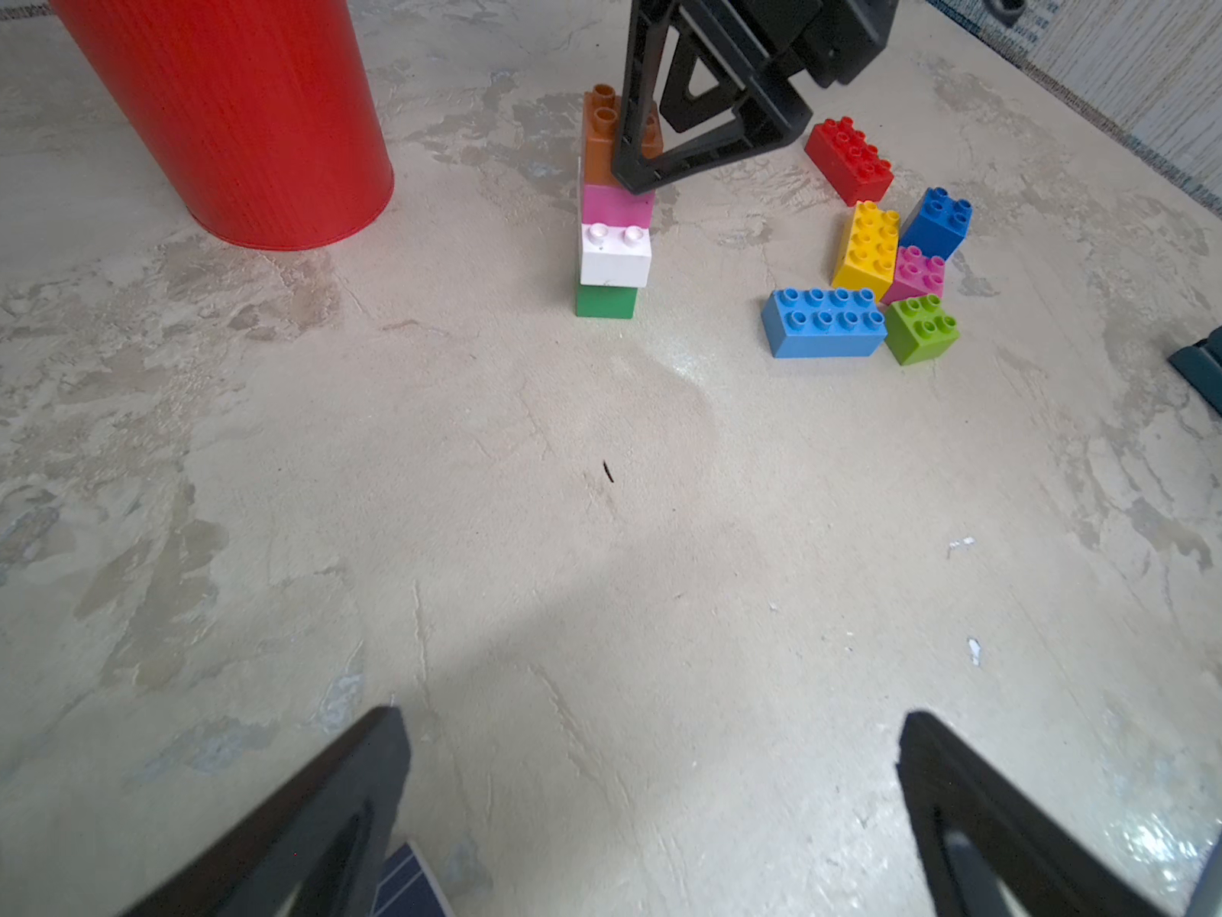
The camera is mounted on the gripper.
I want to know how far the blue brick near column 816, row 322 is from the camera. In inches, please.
about 11.3 in
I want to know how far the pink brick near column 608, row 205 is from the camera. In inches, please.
about 9.8 in
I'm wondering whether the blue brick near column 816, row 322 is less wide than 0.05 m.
yes
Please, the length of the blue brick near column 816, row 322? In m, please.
about 0.072 m
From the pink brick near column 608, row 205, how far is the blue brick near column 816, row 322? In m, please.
about 0.127 m
